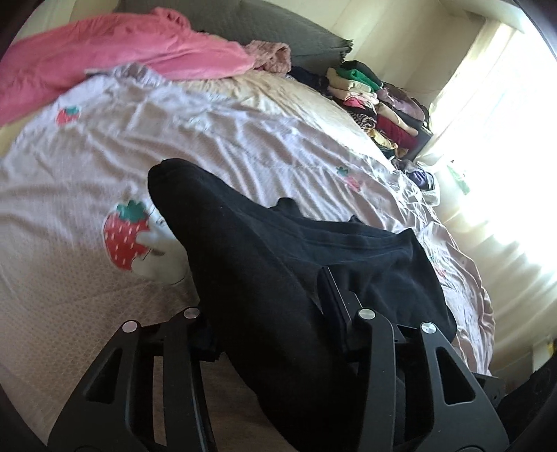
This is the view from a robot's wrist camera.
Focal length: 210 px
Q1. Does the camera see point [418, 134] at a greater distance than point [389, 240]? Yes or no?
A1. yes

Q2. Does the camera see point [292, 365] at a greater distance than the lilac strawberry-print bedsheet @ [209, 139]? Yes or no?
A2. no

Q3. Does the camera see point [431, 282] at a greater distance than point [109, 139]? Yes or no?
A3. yes

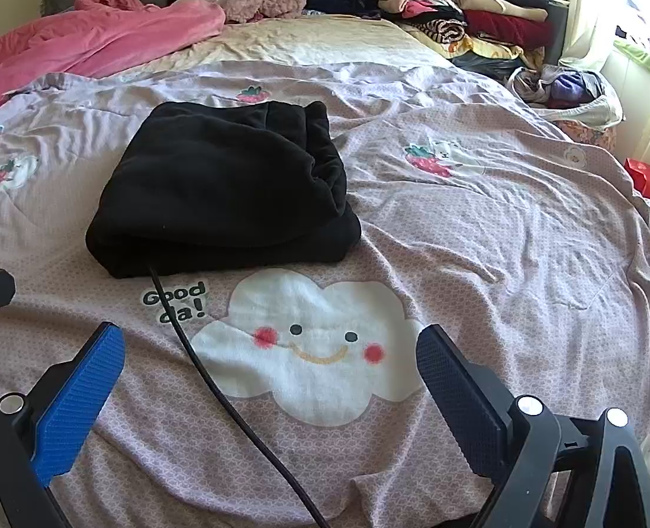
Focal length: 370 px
Q4. Does the camera see point [352, 342] at a greater distance than point [207, 24]? Yes or no?
A4. no

Q5. Does the camera see point [358, 80] at a greater distance than point [185, 363]? Yes or no?
A5. yes

Q6. Does the camera see point [199, 522] at a greater distance than point [332, 54]? Yes or no?
A6. no

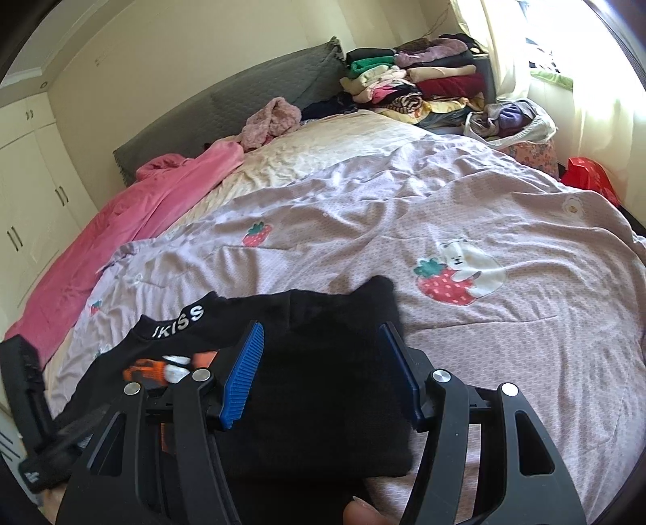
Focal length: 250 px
Q7. Does the camera see the folded sleeve @ [323, 404] at a greater distance than point [228, 133]? Yes or no?
A7. no

Q8. Does the camera see point [187, 153] at a greater distance than point [253, 280]? Yes or no?
A8. yes

Q9. Does the camera see point [370, 430] at a greater distance than point [483, 175]? Yes or no?
A9. no

